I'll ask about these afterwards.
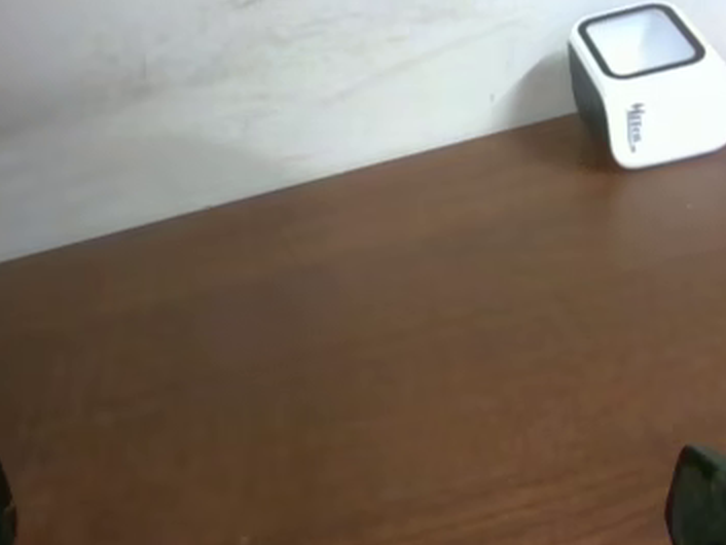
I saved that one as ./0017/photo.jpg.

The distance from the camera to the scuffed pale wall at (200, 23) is 553 millimetres.
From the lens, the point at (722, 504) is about 84 millimetres away.
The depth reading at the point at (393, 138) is 618 millimetres.
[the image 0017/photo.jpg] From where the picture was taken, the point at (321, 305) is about 453 millimetres away.
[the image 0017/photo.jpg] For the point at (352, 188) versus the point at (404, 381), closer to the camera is the point at (404, 381).
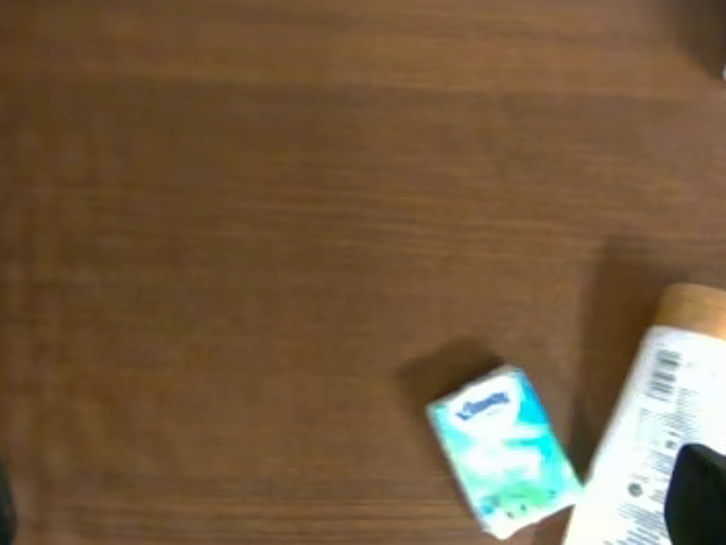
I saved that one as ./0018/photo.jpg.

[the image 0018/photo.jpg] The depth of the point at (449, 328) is 387 millimetres.
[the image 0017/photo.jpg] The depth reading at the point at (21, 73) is 564 millimetres.
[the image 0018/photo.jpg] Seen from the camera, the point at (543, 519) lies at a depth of 370 millimetres.
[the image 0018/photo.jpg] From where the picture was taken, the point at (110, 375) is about 376 millimetres away.
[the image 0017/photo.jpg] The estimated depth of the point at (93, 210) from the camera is 635 millimetres.
